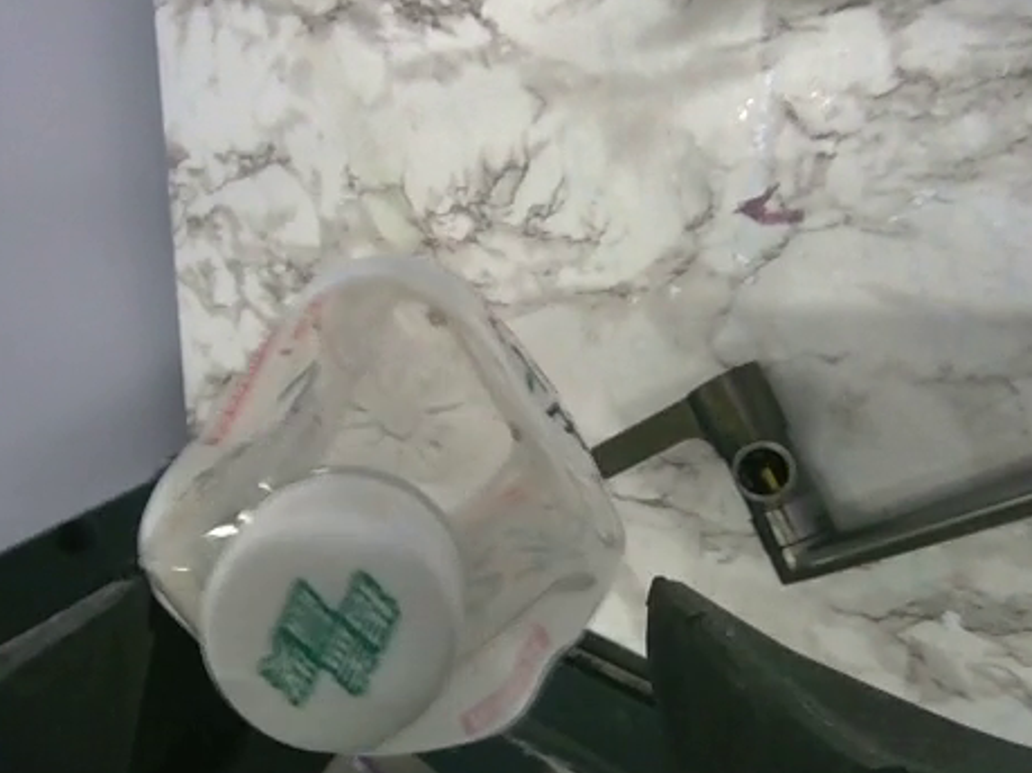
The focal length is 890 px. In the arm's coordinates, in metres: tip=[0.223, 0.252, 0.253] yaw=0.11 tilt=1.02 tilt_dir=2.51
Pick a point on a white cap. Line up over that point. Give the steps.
White cap: at (331, 616)
Spot straight below the gripper: (967, 425)
Gap right in the picture ≈ 0.033 m (as if seen from straight overhead; perspective puts the point's pixel left of the landing spot)
Gap up in the picture ≈ 0.017 m (as if seen from straight overhead; perspective puts the point's pixel below the landing spot)
Picture right, in the arm's axes = (cos(yaw), sin(yaw)) = (cos(0.11), sin(0.11)) = (0.994, 0.110)
Picture up, in the arm's axes = (-sin(yaw), cos(yaw)) = (-0.110, 0.994)
Move = gap right * picture right + gap up * picture up = 0.033 * (0.994, 0.110) + 0.017 * (-0.110, 0.994) = (0.031, 0.021) m
Target = tip + move = (0.223, 0.252) + (0.031, 0.021) = (0.254, 0.273) m
Length of the move = sqrt(0.031^2 + 0.021^2) = 0.037 m
Lined up before moving (within 0.02 m)? 0.037 >= 0.02, so no
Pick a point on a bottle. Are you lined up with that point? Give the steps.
Bottle: at (381, 538)
Spot straight below the gripper: (967, 425)
Gap right in the picture ≈ 0.036 m (as if seen from straight overhead; perspective puts the point's pixel left of the landing spot)
Gap up in the picture ≈ 0.026 m (as if seen from straight overhead; perspective puts the point's pixel below the landing spot)
Picture right, in the arm's axes = (cos(yaw), sin(yaw)) = (cos(0.11), sin(0.11)) = (0.994, 0.110)
Picture up, in the arm's axes = (-sin(yaw), cos(yaw)) = (-0.110, 0.994)
Move = gap right * picture right + gap up * picture up = 0.036 * (0.994, 0.110) + 0.026 * (-0.110, 0.994) = (0.033, 0.030) m
Target = tip + move = (0.223, 0.252) + (0.033, 0.030) = (0.256, 0.282) m
Length of the move = sqrt(0.033^2 + 0.030^2) = 0.045 m
Lined up (within 0.02 m)? 0.045 >= 0.02, so no
